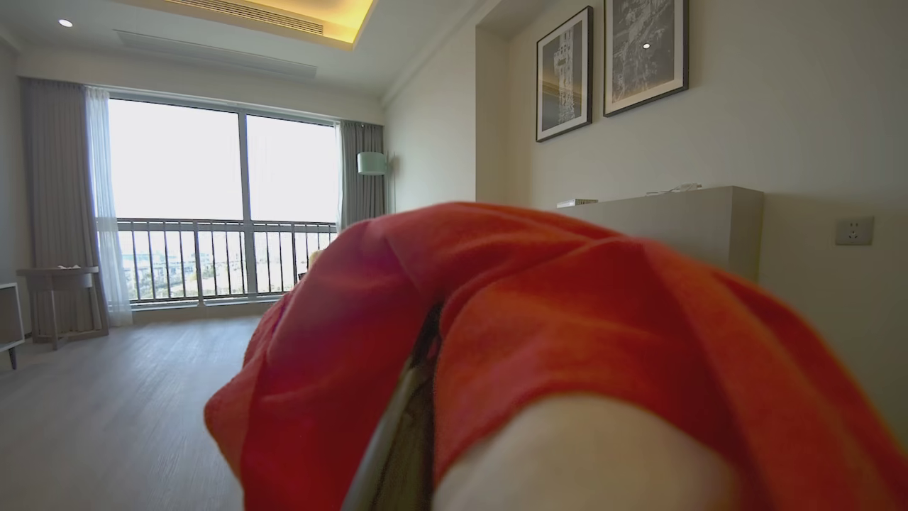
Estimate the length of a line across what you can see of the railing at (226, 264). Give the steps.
Actual size ≈ 72.2 cm
Opposite edges: (226, 298), (227, 221)
Apparent size = sqrt((227 - 226)^2 + (298 - 221)^2) = 77 px
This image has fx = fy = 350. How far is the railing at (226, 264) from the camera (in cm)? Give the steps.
Depth = focal length * actual size / apparent size = 350 * 72.2 / 77 = 328.2 cm
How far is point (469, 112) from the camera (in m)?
2.226
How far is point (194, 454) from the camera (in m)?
1.128
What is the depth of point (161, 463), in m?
1.079
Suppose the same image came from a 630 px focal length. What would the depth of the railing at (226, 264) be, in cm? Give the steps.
Depth = focal length * actual size / apparent size = 630 * 72.2 / 77 = 590.7 cm
